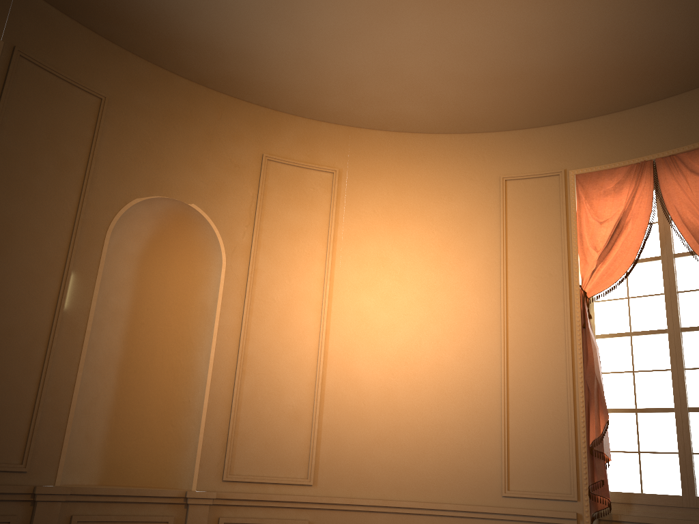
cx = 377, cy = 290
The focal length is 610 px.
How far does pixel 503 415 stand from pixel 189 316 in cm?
275

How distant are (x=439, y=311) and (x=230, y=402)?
75.9 inches

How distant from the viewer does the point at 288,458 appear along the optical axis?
4848 mm

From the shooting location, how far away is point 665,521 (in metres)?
4.44

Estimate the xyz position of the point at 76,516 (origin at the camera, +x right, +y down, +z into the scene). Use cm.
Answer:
(-201, 152, 404)

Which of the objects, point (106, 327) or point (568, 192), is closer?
point (106, 327)

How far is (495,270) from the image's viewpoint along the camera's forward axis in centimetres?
536

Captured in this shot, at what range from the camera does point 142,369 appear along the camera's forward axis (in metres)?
4.95

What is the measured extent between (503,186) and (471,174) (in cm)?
33

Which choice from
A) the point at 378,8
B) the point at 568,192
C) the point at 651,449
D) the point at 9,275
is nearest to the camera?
the point at 9,275

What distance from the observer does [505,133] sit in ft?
18.8

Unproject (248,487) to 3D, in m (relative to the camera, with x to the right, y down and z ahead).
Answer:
(-1.00, 1.53, 4.70)

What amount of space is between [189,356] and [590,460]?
328 centimetres

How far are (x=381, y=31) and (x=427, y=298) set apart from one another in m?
2.22

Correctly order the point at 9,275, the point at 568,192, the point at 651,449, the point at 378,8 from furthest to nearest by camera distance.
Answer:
the point at 568,192
the point at 651,449
the point at 378,8
the point at 9,275

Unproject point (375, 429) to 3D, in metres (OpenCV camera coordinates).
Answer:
(-0.02, 1.16, 5.03)

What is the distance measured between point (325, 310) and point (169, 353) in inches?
53.1

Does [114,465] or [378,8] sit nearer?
[378,8]

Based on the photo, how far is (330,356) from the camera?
5.16m

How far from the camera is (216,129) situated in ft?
17.4

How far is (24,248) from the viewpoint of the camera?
4099 mm

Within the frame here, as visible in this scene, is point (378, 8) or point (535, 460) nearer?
point (378, 8)

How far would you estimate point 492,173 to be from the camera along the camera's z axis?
18.5 ft
